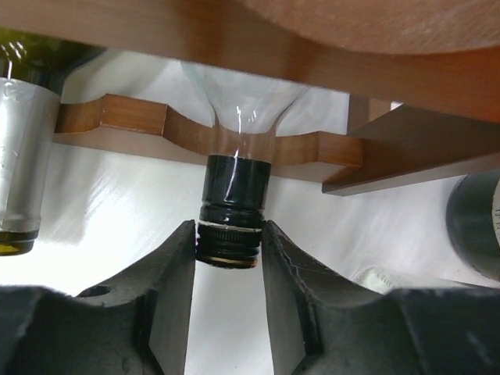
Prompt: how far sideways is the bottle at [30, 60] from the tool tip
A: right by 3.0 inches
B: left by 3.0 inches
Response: B

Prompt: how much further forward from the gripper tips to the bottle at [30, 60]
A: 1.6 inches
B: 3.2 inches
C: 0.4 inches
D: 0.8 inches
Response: A

